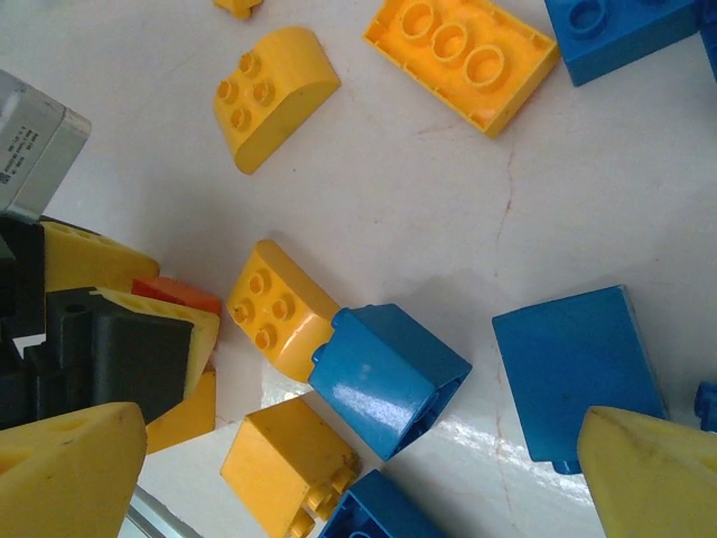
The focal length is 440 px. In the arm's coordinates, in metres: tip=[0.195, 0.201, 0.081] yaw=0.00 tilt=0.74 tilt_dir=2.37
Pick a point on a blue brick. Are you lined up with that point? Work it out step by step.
Blue brick: pixel (574, 352)
Spot straight below the gripper: (441, 385)
Error right in the picture: about 0.036 m
Error up in the picture: about 0.014 m
Picture right, in the arm's axes = (cos(yaw), sin(yaw)) = (cos(0.00), sin(0.00)) = (1.000, 0.000)
Picture up, in the arm's axes = (-sin(yaw), cos(yaw)) = (0.000, 1.000)
Move = error right * picture right + error up * picture up = 0.036 * (1.000, 0.000) + 0.014 * (0.000, 1.000) = (0.036, 0.014) m
Goal = tip + move = (0.195, 0.201) + (0.036, 0.014) = (0.231, 0.215) m
Length of the move = sqrt(0.036^2 + 0.014^2) = 0.039 m
Lined up (within 0.02 m)? 0.039 >= 0.02, so no
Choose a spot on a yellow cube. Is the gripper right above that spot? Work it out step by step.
Yellow cube: pixel (289, 467)
Spot straight below the gripper: (441, 385)
Error right in the picture: about -0.057 m
Error up in the picture: about -0.038 m
Picture right, in the arm's axes = (cos(yaw), sin(yaw)) = (cos(0.00), sin(0.00)) = (1.000, 0.000)
Picture up, in the arm's axes = (-sin(yaw), cos(yaw)) = (0.000, 1.000)
Move = error right * picture right + error up * picture up = -0.057 * (1.000, 0.000) + (-0.038) * (0.000, 1.000) = (-0.057, -0.038) m
Goal = tip + move = (0.195, 0.201) + (-0.057, -0.038) = (0.138, 0.163) m
Length of the move = sqrt((-0.057)^2 + (-0.038)^2) = 0.069 m
Lined up (within 0.02 m)? 0.069 >= 0.02, so no
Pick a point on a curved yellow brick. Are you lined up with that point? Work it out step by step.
Curved yellow brick: pixel (285, 77)
Spot straight below the gripper: (441, 385)
Error right in the picture: about -0.070 m
Error up in the picture: about 0.112 m
Picture right, in the arm's axes = (cos(yaw), sin(yaw)) = (cos(0.00), sin(0.00)) = (1.000, 0.000)
Picture up, in the arm's axes = (-sin(yaw), cos(yaw)) = (0.000, 1.000)
Move = error right * picture right + error up * picture up = -0.070 * (1.000, 0.000) + 0.112 * (0.000, 1.000) = (-0.070, 0.112) m
Goal = tip + move = (0.195, 0.201) + (-0.070, 0.112) = (0.125, 0.313) m
Length of the move = sqrt((-0.070)^2 + 0.112^2) = 0.132 m
Lined up (within 0.02 m)? 0.132 >= 0.02, so no
